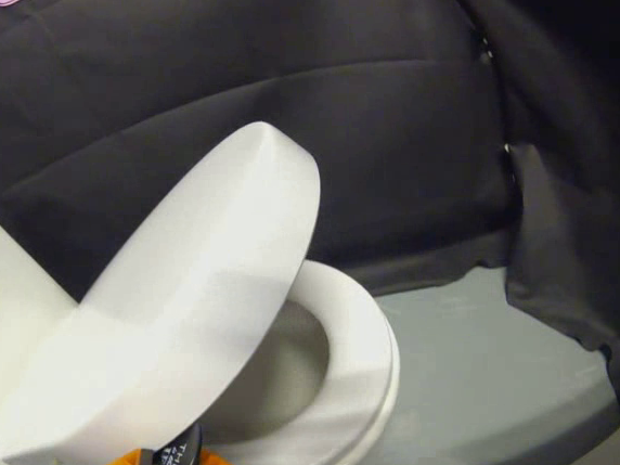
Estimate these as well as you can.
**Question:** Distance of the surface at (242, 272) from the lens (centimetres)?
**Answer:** around 11.9 centimetres

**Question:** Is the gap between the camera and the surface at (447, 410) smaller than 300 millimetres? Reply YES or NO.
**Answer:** NO

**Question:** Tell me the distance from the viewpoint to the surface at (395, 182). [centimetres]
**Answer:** around 69.9 centimetres

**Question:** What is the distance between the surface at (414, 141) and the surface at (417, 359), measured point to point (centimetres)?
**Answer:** around 43.9 centimetres

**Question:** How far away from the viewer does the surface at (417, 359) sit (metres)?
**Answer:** around 0.553 metres

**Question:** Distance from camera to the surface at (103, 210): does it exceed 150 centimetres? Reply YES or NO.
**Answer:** NO

